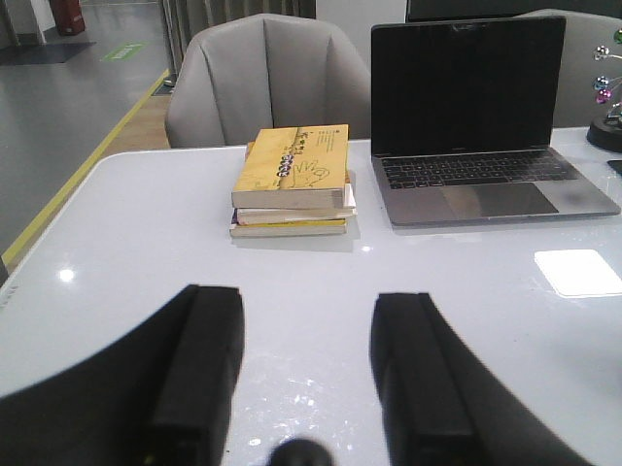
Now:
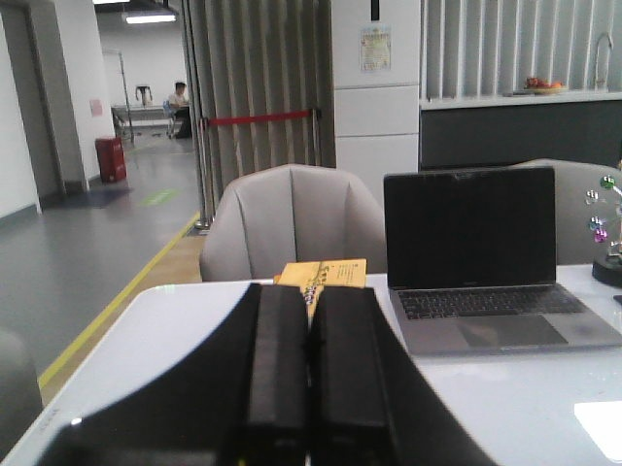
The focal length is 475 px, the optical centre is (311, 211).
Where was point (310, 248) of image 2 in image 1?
[287, 110]
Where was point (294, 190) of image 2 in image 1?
[269, 44]
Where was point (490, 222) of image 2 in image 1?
[487, 81]
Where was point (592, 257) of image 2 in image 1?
[590, 119]
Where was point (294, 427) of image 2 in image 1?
on the gripper
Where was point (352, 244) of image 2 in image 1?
[333, 106]
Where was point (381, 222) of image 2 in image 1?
[366, 81]
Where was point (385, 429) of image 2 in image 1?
on the gripper
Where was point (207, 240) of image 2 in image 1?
[172, 102]
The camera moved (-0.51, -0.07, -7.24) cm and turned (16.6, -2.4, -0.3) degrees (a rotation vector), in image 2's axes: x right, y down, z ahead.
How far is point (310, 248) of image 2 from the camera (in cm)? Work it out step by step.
In image 1: (287, 110)
Lens distortion: small
With the camera's turn undone = (287, 110) rotated by (-16.6, 2.4, 0.3) degrees = (307, 249)
Shift in x = 307 − 310 = -3 px, too small to triangulate
Depth by eye ≈ 122.7 cm
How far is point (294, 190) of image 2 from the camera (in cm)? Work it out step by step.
In image 1: (269, 44)
Lens distortion: small
With the camera's turn undone = (269, 44) rotated by (-16.6, 2.4, 0.3) degrees = (291, 188)
Shift in x = 291 − 294 = -3 px, too small to triangulate
Depth by eye ≈ 123.2 cm
